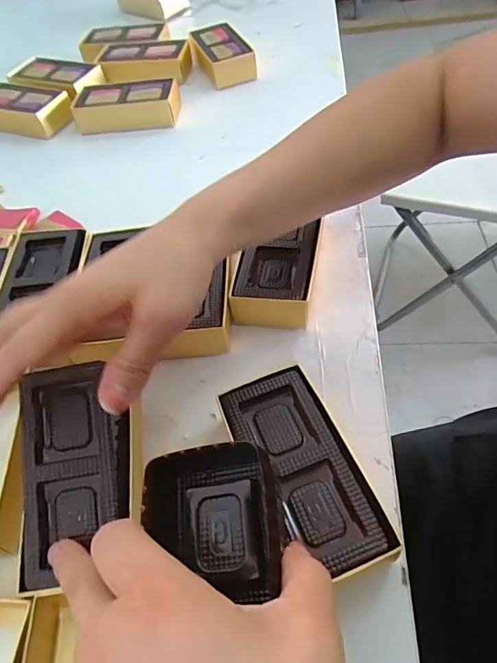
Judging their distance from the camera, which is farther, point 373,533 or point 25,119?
point 25,119

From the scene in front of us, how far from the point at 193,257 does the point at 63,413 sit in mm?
113

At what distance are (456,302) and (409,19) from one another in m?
1.764

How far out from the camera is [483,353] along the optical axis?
3.652 feet

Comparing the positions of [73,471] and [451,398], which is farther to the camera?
[451,398]

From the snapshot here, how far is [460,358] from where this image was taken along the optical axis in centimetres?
111.8

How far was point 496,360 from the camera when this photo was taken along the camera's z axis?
109.4 cm

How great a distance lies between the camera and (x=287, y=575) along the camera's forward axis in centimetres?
17.2

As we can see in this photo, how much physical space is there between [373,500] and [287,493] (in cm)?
4.3

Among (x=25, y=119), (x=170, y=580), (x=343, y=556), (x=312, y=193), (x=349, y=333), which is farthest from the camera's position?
(x=25, y=119)

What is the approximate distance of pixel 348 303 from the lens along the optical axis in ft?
1.137

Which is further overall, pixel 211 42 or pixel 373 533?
pixel 211 42

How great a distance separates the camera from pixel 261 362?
32.4 centimetres

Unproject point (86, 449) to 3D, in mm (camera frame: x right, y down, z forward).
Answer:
(-87, 63, 248)

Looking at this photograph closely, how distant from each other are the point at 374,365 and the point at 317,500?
110mm

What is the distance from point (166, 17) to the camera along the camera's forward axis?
72.6cm

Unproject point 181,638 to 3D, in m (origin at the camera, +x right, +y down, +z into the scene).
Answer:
(-0.021, 0.094, 0.142)

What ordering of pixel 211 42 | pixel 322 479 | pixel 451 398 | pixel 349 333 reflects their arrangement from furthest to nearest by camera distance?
1. pixel 451 398
2. pixel 211 42
3. pixel 349 333
4. pixel 322 479

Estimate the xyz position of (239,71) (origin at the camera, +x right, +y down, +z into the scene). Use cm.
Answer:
(-1.1, -31.9, 56.6)

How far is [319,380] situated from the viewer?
12.28 inches

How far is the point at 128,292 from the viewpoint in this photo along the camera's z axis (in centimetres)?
21.7

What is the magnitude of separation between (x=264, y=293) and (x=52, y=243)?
18.5 cm

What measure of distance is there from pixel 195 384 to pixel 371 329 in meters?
0.130
